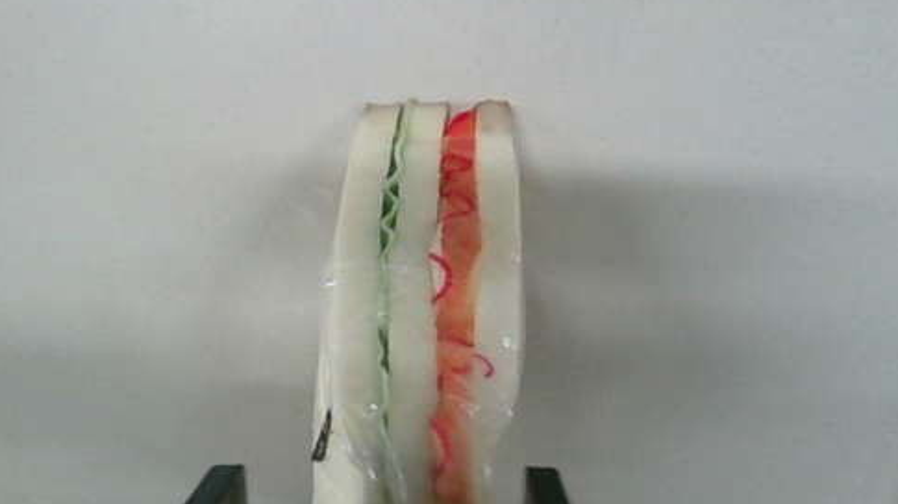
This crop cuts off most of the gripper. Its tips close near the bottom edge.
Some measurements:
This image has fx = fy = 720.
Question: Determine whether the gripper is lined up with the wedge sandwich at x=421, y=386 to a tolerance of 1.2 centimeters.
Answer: no

